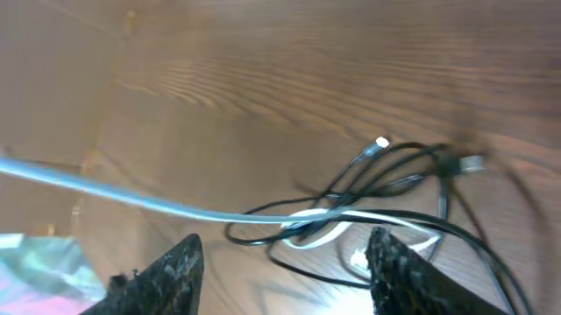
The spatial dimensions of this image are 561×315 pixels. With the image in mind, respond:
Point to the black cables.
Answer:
(399, 153)

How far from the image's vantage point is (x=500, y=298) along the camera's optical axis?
0.722 ft

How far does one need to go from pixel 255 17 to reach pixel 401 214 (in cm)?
37.2

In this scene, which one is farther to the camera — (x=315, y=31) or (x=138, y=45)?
(x=138, y=45)

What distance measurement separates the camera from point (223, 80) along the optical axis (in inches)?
19.04

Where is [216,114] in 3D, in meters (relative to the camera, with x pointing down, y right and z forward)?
(-0.071, -0.104, 0.481)

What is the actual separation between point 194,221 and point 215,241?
6.3 centimetres

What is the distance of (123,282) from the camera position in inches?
21.89

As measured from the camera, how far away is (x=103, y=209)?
2.305 ft

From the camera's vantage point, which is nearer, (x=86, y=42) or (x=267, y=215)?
(x=267, y=215)

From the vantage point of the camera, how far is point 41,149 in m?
0.736

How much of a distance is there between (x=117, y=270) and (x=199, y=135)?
14.57 inches

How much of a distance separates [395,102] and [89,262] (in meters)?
0.788

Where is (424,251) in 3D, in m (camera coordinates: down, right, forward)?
(0.087, 0.134, 0.258)

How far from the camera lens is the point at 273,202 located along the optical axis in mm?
374

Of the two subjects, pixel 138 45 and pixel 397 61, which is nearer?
pixel 397 61

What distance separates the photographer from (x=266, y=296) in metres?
0.356

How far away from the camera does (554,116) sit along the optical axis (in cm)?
21.9
